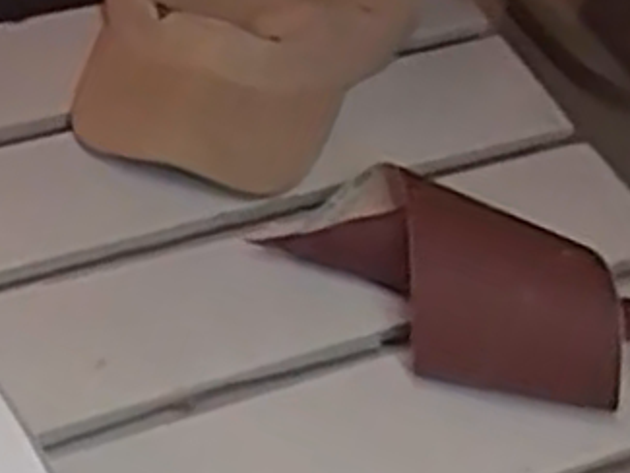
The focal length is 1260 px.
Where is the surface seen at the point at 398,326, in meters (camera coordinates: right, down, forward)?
(0.044, 0.048, 0.686)

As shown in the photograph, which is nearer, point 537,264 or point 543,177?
point 537,264

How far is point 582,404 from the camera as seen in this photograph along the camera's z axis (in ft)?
2.183

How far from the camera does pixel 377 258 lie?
2.250ft

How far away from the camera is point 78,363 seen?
64.3cm

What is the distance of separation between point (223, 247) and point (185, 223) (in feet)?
0.093

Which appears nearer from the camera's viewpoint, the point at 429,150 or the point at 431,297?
the point at 431,297

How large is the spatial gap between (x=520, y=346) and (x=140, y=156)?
23.8 cm

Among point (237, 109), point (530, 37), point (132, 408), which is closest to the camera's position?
point (132, 408)

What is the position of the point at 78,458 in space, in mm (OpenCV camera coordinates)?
(-114, 107, 603)

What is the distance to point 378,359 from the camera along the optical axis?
679mm

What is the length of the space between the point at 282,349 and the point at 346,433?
56mm

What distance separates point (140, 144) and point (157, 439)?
186 mm

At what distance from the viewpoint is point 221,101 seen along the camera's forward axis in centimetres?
73.1

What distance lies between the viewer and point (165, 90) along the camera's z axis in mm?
734

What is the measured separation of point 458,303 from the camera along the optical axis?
65.6 centimetres

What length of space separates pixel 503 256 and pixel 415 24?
24.6 centimetres

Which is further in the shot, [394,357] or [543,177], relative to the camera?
[543,177]

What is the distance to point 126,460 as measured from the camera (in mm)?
611

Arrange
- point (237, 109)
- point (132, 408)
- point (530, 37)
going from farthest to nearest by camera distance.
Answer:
point (530, 37), point (237, 109), point (132, 408)

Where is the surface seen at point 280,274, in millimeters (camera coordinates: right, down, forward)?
(-19, 21, 695)

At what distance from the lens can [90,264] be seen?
0.686m

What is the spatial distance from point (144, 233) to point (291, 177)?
93mm
